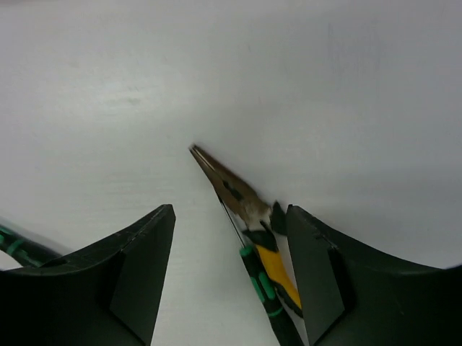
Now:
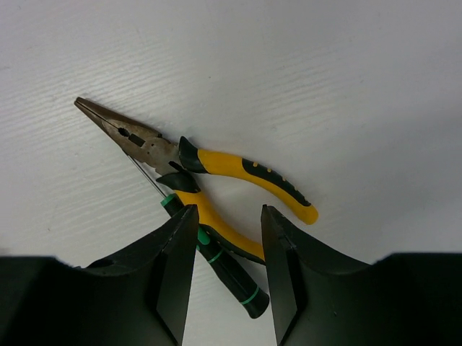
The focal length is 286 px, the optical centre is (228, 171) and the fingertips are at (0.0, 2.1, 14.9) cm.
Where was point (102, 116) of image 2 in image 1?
[212, 167]
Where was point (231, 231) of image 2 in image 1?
[291, 286]
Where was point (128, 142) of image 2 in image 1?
[229, 195]
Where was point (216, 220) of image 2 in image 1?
[285, 279]
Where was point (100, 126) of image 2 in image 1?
[208, 175]
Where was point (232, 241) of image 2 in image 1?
[292, 297]
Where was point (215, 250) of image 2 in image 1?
[277, 305]
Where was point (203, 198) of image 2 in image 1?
[280, 258]
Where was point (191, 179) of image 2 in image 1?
[273, 239]
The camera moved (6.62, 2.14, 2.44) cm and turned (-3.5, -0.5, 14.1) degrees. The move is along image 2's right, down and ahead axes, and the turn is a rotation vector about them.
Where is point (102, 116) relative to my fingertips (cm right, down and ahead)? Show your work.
Match in image 1: (212, 167)
Lens distortion: small
Without the rotation = (212, 167) rotated by (3.5, 0.5, -14.1) degrees = (212, 153)
Parallax in x = 212 − 102 = 110 px
Pixels from centre = 212 − 228 = -16 px
Depth = (focal length × move right − pixels from centre × move ahead) ÷ parallax = (286 × 6.62 − (-16) × 2.44) ÷ 110 = (1893.32 − (-39.04)) ÷ 110 = 1932.36 ÷ 110 = 17.6 cm
Right of the camera = (x − centre x) × depth ÷ focal length = (102 − 228) × 17.6 ÷ 286 = -7.8 cm
Down from the camera = (y − centre y) × depth ÷ focal length = (116 − 171) × 17.6 ÷ 286 = -3.4 cm
From the fingertips = (right, down, depth) − fingertips = (-7.8, -3.4, 17.6) − (0.0, 2.1, 14.9) = (-7.8, -5.5, 2.7) cm
If I closed now, would that point be between the fingertips? no
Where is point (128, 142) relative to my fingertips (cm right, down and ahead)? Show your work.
Match in image 1: (229, 195)
Lens distortion: small
Without the rotation = (229, 195) rotated by (3.5, 0.5, -14.1) degrees = (235, 176)
Parallax in x = 235 − 128 = 107 px
Pixels from centre = 235 − 228 = 7 px
Depth = (focal length × move right − pixels from centre × move ahead) ÷ parallax = (286 × 6.62 − 7 × 2.44) ÷ 107 = (1893.32 − 17.08) ÷ 107 = 1876.24 ÷ 107 = 17.5 cm
Right of the camera = (x − centre x) × depth ÷ focal length = (128 − 228) × 17.5 ÷ 286 = -6.1 cm
Down from the camera = (y − centre y) × depth ÷ focal length = (142 − 171) × 17.5 ÷ 286 = -1.8 cm
From the fingertips = (right, down, depth) − fingertips = (-6.1, -1.8, 17.5) − (0.0, 2.1, 14.9) = (-6.1, -3.9, 2.6) cm
If I closed now, would that point be between the fingertips? no
